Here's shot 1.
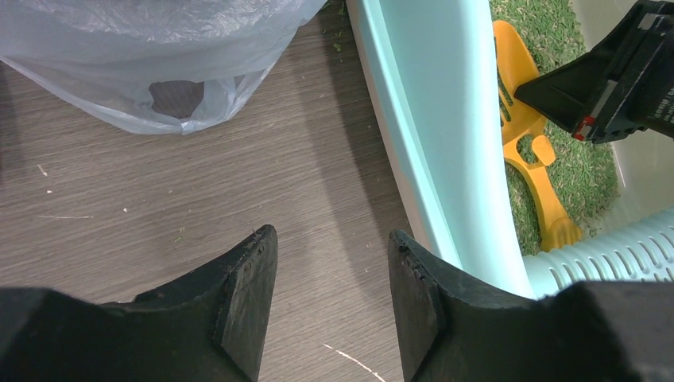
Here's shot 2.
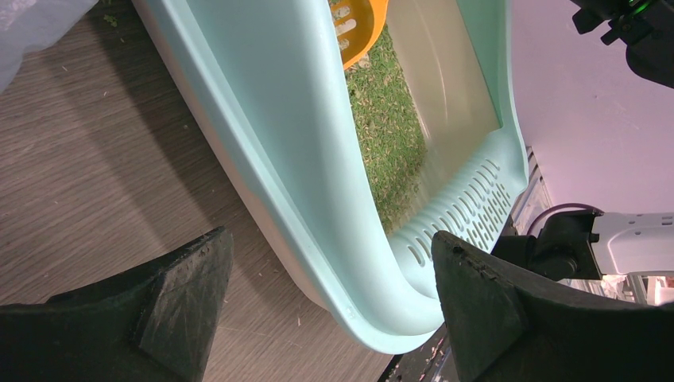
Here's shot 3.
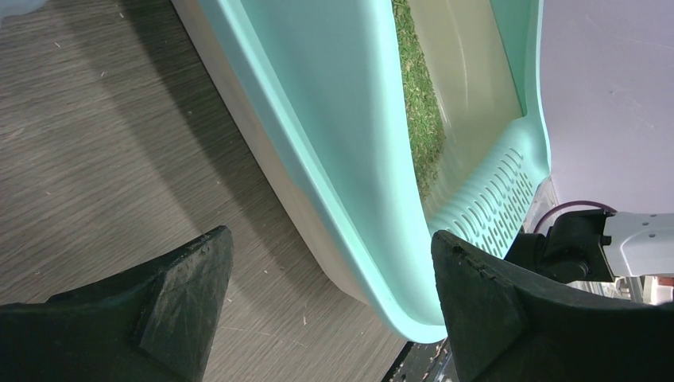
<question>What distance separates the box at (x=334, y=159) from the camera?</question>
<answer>Maybe 179 millimeters.</answer>
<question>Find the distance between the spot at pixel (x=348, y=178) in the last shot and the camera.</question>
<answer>Depth: 181 millimeters.</answer>
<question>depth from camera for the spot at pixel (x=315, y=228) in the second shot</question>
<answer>About 201 millimeters from the camera.</answer>
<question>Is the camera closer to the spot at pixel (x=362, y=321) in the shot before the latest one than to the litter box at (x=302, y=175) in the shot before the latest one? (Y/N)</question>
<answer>N</answer>
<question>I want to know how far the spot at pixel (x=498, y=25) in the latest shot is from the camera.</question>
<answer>349 millimeters, roughly.</answer>
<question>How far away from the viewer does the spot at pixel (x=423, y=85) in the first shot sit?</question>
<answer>225 millimeters from the camera.</answer>
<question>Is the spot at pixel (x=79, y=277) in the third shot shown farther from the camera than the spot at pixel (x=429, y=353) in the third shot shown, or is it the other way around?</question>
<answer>The spot at pixel (x=429, y=353) in the third shot shown, by depth.</answer>
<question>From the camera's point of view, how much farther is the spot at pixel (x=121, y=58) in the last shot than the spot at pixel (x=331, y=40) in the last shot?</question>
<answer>Roughly 61 millimeters farther from the camera.</answer>
